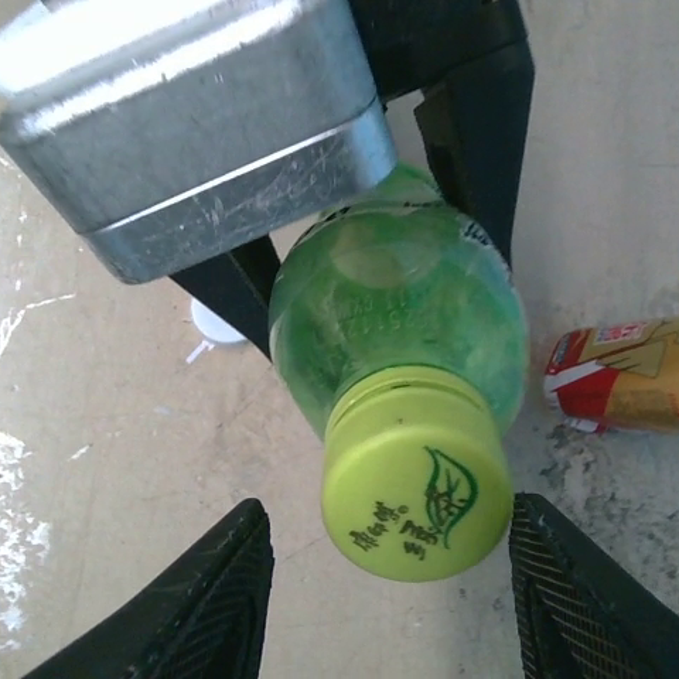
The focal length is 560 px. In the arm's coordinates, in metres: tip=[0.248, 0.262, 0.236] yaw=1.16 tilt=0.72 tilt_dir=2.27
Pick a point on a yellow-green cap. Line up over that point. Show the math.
Yellow-green cap: at (416, 473)
Where the gripper would land: (392, 525)
Gap right in the image ~ -0.002 m
Gap up in the image ~ 0.010 m
Image right, in the arm's axes = (cos(yaw), sin(yaw)) = (cos(1.16), sin(1.16)) = (0.399, 0.917)
Image up, in the arm's axes = (-sin(yaw), cos(yaw)) = (-0.917, 0.399)
Move = gap right * image right + gap up * image up = -0.002 * (0.399, 0.917) + 0.010 * (-0.917, 0.399) = (-0.010, 0.002) m
Goal = tip + move = (0.248, 0.262) + (-0.010, 0.002) = (0.238, 0.264) m
Length of the move = sqrt((-0.010)**2 + 0.002**2) = 0.010 m
Lined up already (within 0.02 m)? 0.010 < 0.02, so yes
